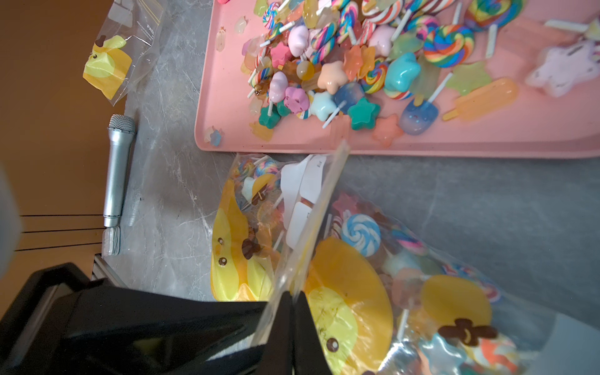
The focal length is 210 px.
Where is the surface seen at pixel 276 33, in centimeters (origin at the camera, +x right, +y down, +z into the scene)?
(-1.8, -14.6, 22.2)

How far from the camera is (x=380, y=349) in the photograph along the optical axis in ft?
0.40

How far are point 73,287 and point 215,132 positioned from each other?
8.37 inches

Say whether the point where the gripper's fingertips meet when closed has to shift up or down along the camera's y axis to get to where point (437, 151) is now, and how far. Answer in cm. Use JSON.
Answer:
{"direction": "up", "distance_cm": 6.9}

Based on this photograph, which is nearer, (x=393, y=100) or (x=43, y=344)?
(x=43, y=344)

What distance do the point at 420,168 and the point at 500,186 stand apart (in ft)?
0.14

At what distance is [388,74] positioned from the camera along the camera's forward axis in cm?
14.6

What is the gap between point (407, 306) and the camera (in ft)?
0.38

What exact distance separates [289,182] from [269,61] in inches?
5.28

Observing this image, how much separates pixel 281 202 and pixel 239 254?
6.2cm

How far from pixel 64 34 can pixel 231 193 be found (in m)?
0.65

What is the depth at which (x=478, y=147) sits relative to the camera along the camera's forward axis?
0.13m

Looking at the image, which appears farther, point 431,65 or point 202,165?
point 202,165

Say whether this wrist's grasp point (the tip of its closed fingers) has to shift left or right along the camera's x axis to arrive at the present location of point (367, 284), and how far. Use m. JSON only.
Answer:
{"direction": "right", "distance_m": 0.044}

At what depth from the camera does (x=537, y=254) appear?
0.11 metres

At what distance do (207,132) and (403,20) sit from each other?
0.25m

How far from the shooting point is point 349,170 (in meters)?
0.18

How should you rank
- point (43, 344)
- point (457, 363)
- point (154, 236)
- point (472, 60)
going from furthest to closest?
point (154, 236)
point (472, 60)
point (457, 363)
point (43, 344)

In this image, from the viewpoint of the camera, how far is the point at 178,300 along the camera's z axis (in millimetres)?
101

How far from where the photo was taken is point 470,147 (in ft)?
0.43

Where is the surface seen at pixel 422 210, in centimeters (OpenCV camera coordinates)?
(9.0, 1.8, 14.6)

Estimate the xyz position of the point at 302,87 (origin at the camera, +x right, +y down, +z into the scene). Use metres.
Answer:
(0.008, -0.082, 0.195)

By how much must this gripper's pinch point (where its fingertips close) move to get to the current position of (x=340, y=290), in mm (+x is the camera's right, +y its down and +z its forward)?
(30, 14, 40)

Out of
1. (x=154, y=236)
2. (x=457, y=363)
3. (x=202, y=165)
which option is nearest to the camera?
(x=457, y=363)

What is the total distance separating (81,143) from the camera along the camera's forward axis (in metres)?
0.53

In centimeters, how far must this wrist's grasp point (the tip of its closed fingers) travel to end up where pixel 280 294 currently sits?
1.4

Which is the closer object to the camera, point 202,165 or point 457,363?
point 457,363
